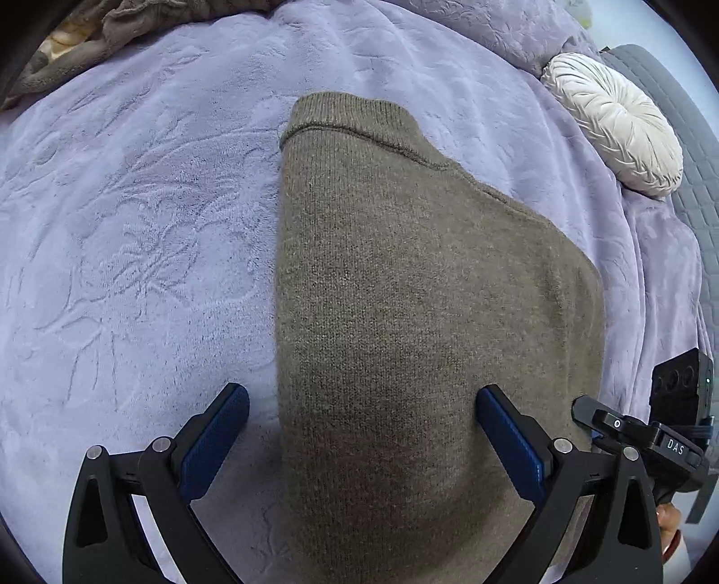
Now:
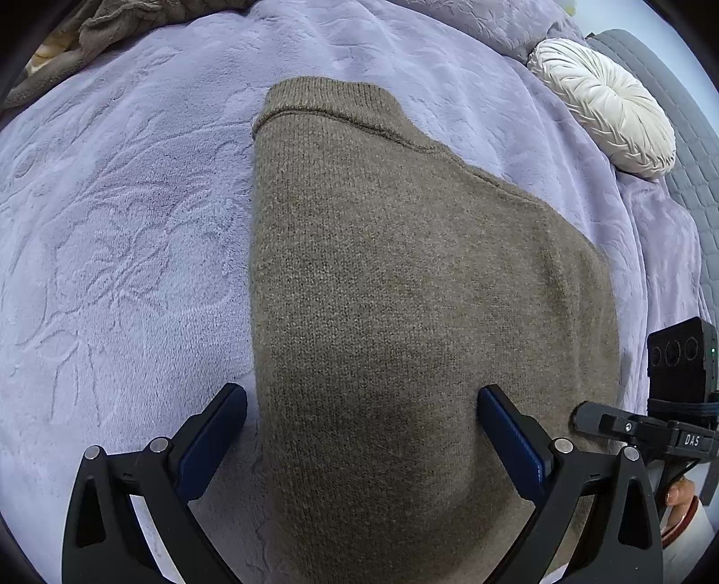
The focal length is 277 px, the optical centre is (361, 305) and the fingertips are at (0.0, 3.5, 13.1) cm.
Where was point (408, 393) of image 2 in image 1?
[414, 389]
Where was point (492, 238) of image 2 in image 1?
[499, 251]
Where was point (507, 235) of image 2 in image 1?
[513, 249]
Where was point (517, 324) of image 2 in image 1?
[520, 332]
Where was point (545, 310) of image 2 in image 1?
[544, 321]
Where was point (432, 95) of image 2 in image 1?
[448, 110]
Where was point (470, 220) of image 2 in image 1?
[480, 234]
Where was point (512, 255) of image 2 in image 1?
[517, 268]
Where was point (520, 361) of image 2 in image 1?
[523, 367]
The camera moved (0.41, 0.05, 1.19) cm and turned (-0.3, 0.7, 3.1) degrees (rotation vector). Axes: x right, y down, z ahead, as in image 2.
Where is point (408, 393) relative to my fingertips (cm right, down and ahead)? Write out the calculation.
Same point in image 1: (414, 389)
Lens distortion: too large to triangulate
Depth ≈ 8.9 cm
Right of the camera ≈ 1.6 cm
Down from the camera ≈ 3.0 cm
From the fingertips = (right, down, depth) − fingertips = (1.6, 3.0, 8.9) − (0.0, 3.5, 13.1) = (1.6, -0.5, -4.2) cm
If I closed now, would that point be between the fingertips? maybe
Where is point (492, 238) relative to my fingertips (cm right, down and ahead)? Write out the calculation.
Same point in image 1: (499, 251)
Lens distortion: too large to triangulate
Depth ≈ 12.4 cm
Right of the camera ≈ 6.5 cm
Down from the camera ≈ -3.3 cm
From the fingertips = (right, down, depth) − fingertips = (6.5, -3.3, 12.4) − (0.0, 3.5, 13.1) = (6.5, -6.8, -0.7) cm
If I closed now, would that point be between the fingertips? no
